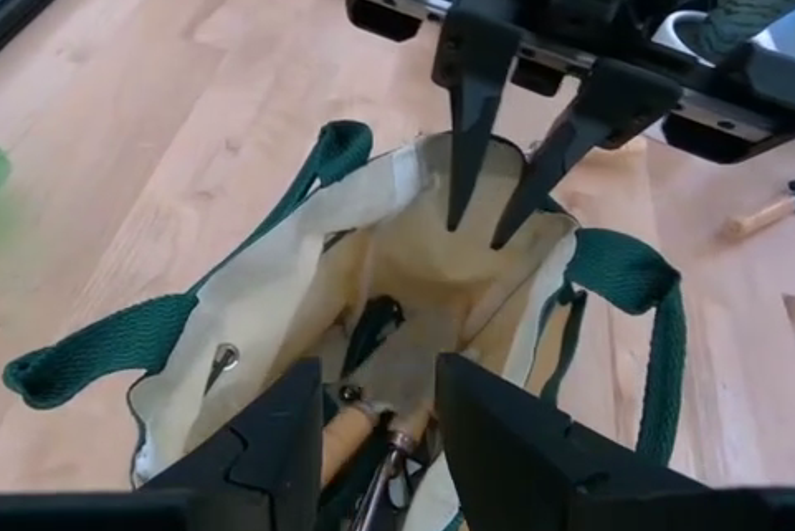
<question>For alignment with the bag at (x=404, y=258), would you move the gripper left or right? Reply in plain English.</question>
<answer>I'd say right.</answer>
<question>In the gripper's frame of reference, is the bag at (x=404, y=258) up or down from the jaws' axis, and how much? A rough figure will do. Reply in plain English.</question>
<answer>Move 0.03 m down.</answer>
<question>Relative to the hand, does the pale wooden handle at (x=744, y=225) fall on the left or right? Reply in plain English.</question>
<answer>Right.</answer>
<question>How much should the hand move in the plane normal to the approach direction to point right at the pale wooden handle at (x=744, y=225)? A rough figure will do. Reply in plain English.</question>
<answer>Shift 0.31 m right and 0.04 m down.</answer>
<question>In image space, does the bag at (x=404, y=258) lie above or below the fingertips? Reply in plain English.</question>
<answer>In the photo, the bag at (x=404, y=258) is above the fingertips.</answer>
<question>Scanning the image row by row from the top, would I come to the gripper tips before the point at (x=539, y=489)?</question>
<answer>Yes.</answer>
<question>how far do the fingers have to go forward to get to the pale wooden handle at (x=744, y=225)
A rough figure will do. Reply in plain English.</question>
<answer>That'd be 0.30 m.</answer>
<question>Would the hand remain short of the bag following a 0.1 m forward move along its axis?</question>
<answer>Yes.</answer>
